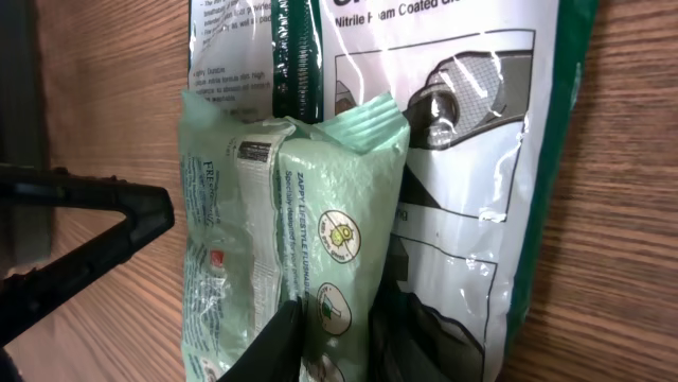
1. Suppose a haze effect is added that grows stronger toward the bottom of the picture; which of the package at pixel x=474, y=59 or the packet at pixel x=290, y=181 looks hazier?
the packet
2. To crop this photo so the package at pixel x=474, y=59 is cut out but the packet at pixel x=290, y=181 stays in, which side should be trimmed: right or left?
right
3. Always grabbing the leftmost remaining item in view, which of the packet at pixel x=290, y=181 or the package at pixel x=474, y=59 gets picked second?
the package
4. If a gradient fades the image to black at its top edge, which of the packet at pixel x=290, y=181 or the package at pixel x=474, y=59 would be dimmed more?
the package
